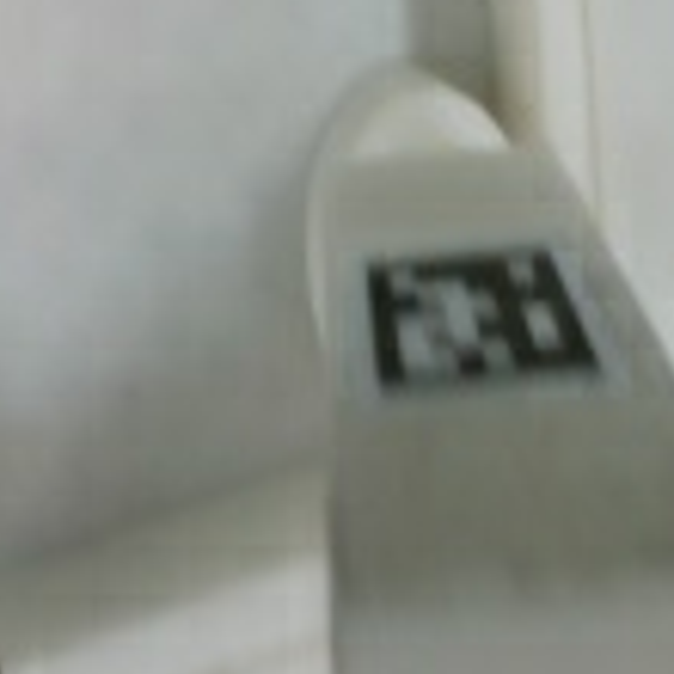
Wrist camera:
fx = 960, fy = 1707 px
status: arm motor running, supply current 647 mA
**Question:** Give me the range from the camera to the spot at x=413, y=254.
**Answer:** Roughly 10.6 centimeters from the viewpoint.

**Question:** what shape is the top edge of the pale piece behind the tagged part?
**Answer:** it's rounded, curving over like an arch.

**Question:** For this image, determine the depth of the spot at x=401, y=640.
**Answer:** Estimated at 7.1 centimeters.

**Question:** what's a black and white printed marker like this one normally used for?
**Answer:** it's normally there for a camera to read, so a machine can identify or locate things.

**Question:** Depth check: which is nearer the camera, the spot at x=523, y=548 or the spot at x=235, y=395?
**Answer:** Going with the spot at x=523, y=548.

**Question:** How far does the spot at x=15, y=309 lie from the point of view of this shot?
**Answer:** Estimated at 15.8 centimeters.

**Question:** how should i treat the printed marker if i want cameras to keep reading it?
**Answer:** keep it clean, flat and uncovered

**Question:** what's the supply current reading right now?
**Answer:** 647 mA

